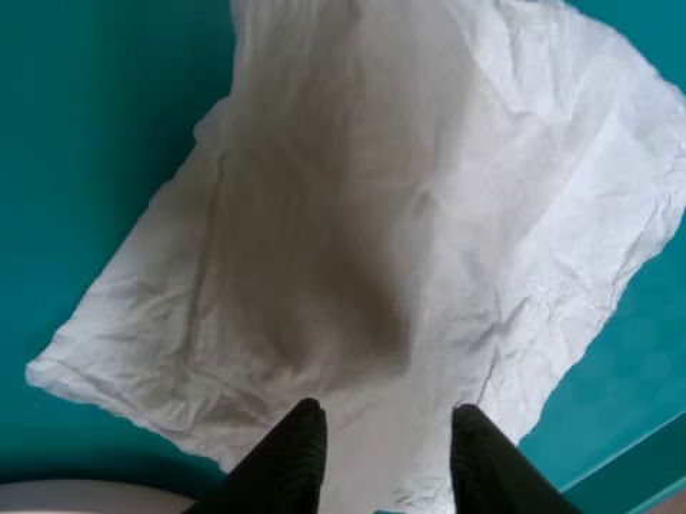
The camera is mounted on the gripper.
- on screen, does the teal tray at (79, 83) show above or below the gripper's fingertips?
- In the image, the teal tray at (79, 83) is above the gripper's fingertips.
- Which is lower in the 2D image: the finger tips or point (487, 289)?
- In the 2D image, the finger tips appear lower than point (487, 289).
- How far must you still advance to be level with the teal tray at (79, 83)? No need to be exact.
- 5cm forward.
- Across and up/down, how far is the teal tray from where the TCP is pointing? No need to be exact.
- Shift it 7cm left and 6cm up.
